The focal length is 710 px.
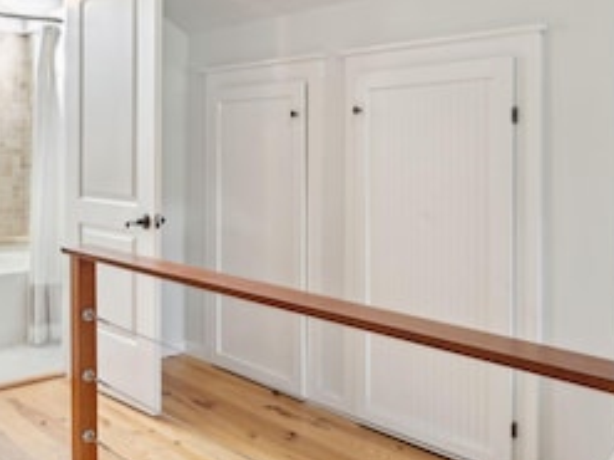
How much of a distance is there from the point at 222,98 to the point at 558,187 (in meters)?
2.03

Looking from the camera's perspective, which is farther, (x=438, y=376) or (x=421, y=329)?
(x=438, y=376)

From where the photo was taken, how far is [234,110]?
12.7 ft

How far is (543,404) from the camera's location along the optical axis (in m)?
2.73

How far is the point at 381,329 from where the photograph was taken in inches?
51.9

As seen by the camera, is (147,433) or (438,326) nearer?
(438,326)

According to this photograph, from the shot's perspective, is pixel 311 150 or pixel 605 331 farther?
pixel 311 150

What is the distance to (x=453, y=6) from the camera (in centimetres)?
282

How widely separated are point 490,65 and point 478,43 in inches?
4.4

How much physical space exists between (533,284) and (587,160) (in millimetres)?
501

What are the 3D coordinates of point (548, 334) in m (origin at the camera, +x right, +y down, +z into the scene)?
(0.89, 0.37, 2.68)

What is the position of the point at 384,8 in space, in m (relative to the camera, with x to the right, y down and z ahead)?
(0.34, -1.00, 3.07)

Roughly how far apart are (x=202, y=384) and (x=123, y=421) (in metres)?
0.66

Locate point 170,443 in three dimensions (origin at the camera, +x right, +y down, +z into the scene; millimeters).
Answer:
(-567, 864, 3021)

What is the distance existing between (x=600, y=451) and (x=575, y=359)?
5.46 feet

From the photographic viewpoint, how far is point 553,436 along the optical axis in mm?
2724

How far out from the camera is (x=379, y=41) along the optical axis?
3100 millimetres

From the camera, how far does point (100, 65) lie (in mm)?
3340

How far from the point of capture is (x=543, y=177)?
2.61 meters

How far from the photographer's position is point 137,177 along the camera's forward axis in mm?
3138

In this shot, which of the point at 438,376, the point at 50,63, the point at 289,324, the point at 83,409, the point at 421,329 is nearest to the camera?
the point at 421,329

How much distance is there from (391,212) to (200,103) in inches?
63.1

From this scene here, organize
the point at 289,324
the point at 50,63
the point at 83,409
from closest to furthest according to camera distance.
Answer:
the point at 83,409 < the point at 289,324 < the point at 50,63
